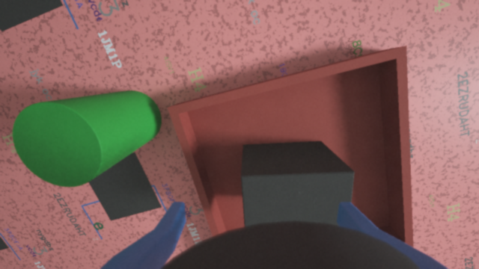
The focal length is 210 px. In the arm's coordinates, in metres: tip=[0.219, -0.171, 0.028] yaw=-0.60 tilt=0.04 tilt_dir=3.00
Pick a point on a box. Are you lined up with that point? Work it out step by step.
Box: pixel (293, 183)
Where the gripper would land: (254, 143)
Error right in the image ~ 0.024 m
Error up in the image ~ -0.004 m
Image right, in the arm's axes = (cos(yaw), sin(yaw)) = (cos(-0.60), sin(-0.60)) = (0.825, -0.565)
Image up, in the arm's axes = (-sin(yaw), cos(yaw)) = (0.565, 0.825)
Move = error right * image right + error up * image up = 0.024 * (0.825, -0.565) + (-0.004) * (0.565, 0.825) = (0.018, -0.017) m
Target = tip + move = (0.219, -0.171) + (0.018, -0.017) = (0.237, -0.188) m
Length of the move = sqrt(0.018**2 + (-0.017)**2) = 0.025 m
Lined up (within 0.02 m)? 0.025 >= 0.02, so no
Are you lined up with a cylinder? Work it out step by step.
Cylinder: pixel (83, 134)
Where the gripper would land: (254, 143)
Error right in the image ~ -0.097 m
Error up in the image ~ 0.032 m
Image right, in the arm's axes = (cos(yaw), sin(yaw)) = (cos(-0.60), sin(-0.60)) = (0.825, -0.565)
Image up, in the arm's axes = (-sin(yaw), cos(yaw)) = (0.565, 0.825)
Move = error right * image right + error up * image up = -0.097 * (0.825, -0.565) + 0.032 * (0.565, 0.825) = (-0.062, 0.081) m
Target = tip + move = (0.219, -0.171) + (-0.062, 0.081) = (0.157, -0.090) m
Length of the move = sqrt((-0.062)**2 + 0.081**2) = 0.102 m
Lined up (within 0.02 m)? 0.102 >= 0.02, so no
